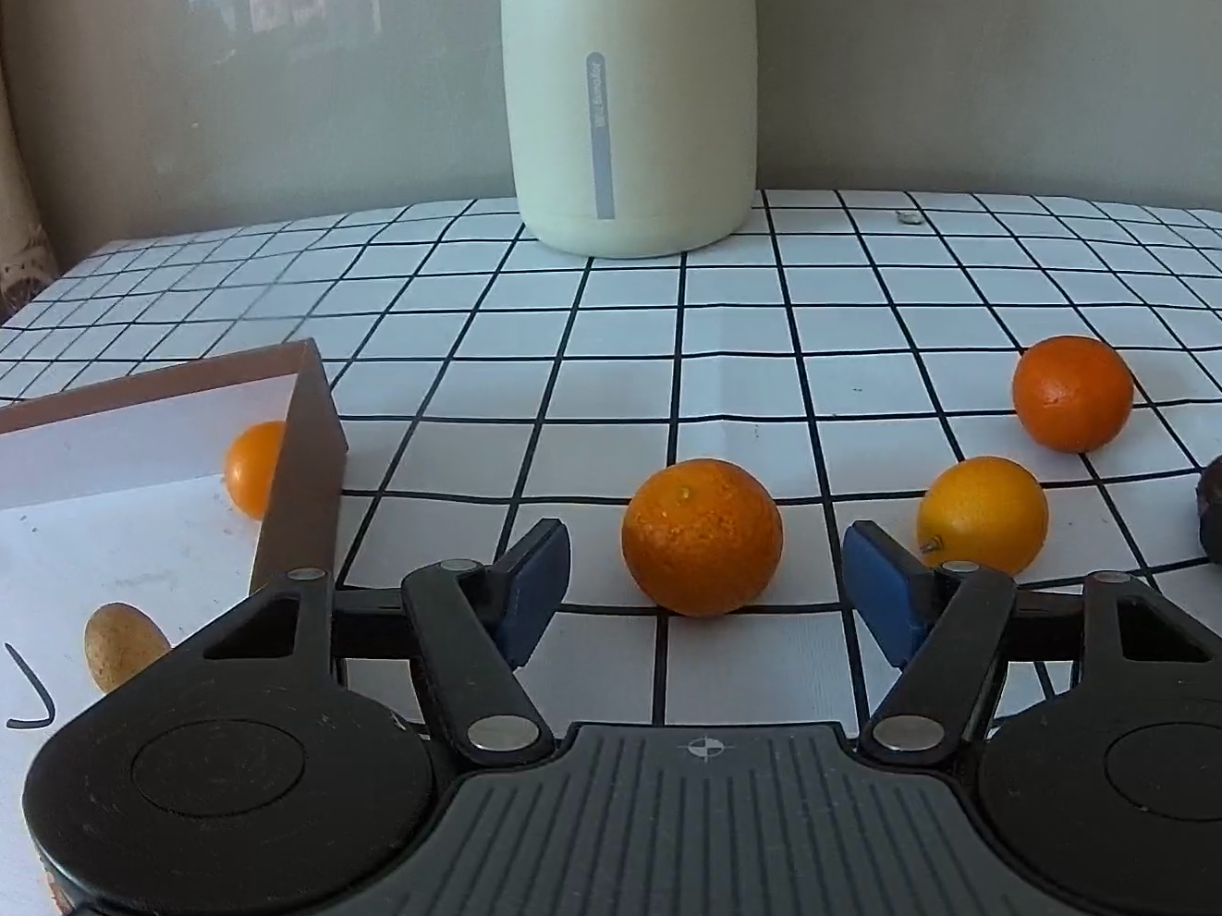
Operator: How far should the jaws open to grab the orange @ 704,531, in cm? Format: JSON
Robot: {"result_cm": 3.8}
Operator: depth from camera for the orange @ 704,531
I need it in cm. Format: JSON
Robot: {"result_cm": 15.7}
